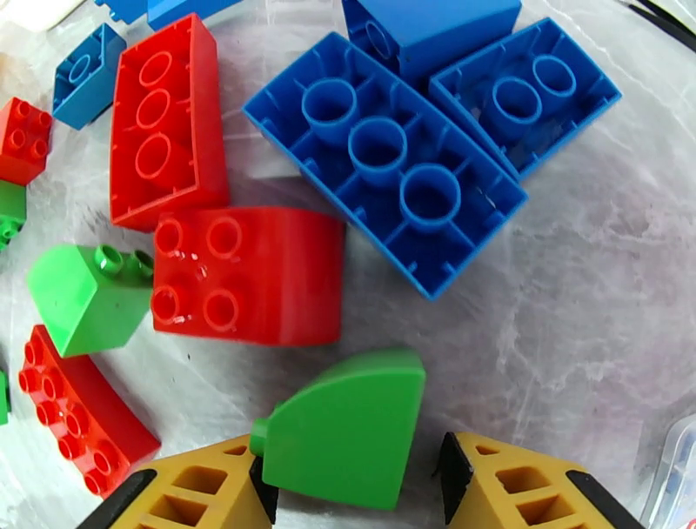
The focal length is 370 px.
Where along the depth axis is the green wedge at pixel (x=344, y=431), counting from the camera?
The distance from the camera to the green wedge at pixel (x=344, y=431) comes out to 6.4 cm.
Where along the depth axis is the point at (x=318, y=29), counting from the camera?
The distance from the camera to the point at (x=318, y=29) comes out to 10.5 cm.
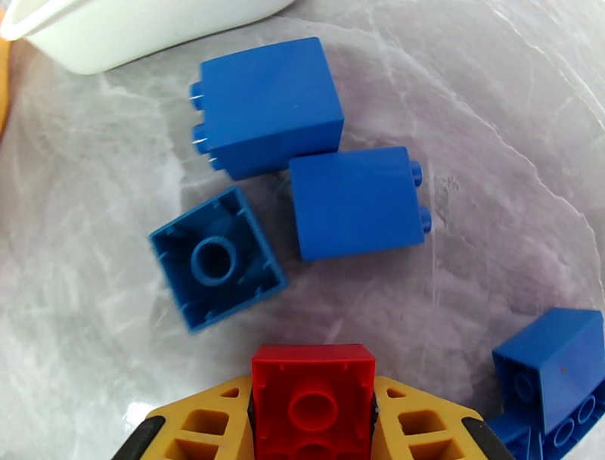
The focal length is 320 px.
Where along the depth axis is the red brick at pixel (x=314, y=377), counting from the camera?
The distance from the camera to the red brick at pixel (x=314, y=377) comes out to 7.4 cm.
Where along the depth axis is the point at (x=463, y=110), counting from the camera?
The distance from the camera to the point at (x=463, y=110) comes out to 11.5 cm.
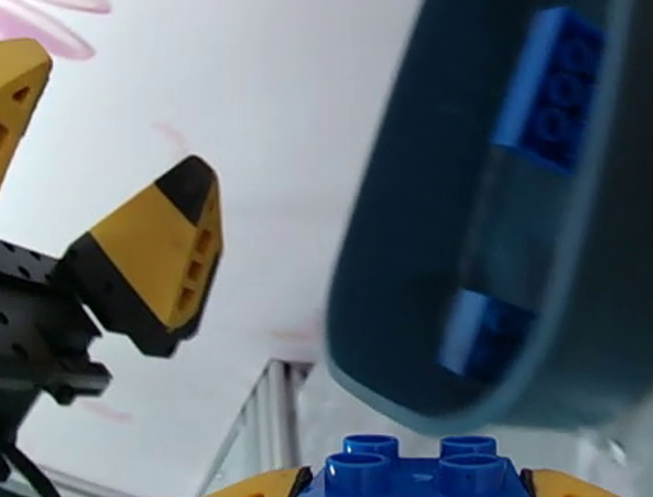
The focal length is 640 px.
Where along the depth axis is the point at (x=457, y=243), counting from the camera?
The distance from the camera to the point at (x=457, y=243) comes out to 30.4 cm.
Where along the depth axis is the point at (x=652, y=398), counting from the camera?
The distance from the camera to the point at (x=652, y=398) comes out to 18.1 cm.
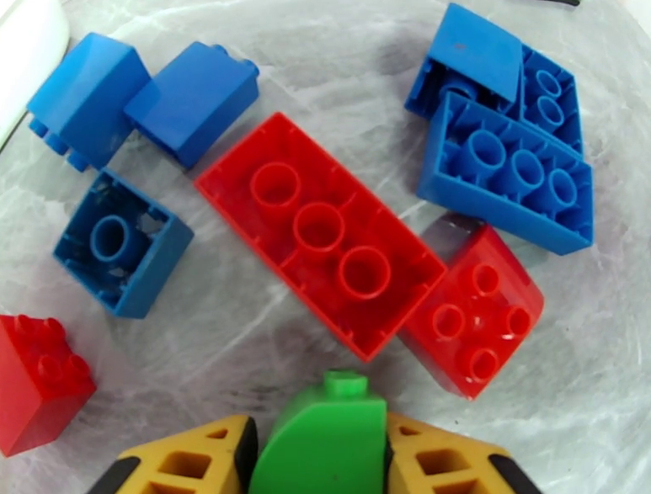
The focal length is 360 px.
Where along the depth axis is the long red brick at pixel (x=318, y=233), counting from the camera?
The distance from the camera to the long red brick at pixel (x=318, y=233) comes out to 9.5 cm.
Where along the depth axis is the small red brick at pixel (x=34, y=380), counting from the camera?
The distance from the camera to the small red brick at pixel (x=34, y=380) comes out to 6.5 cm.
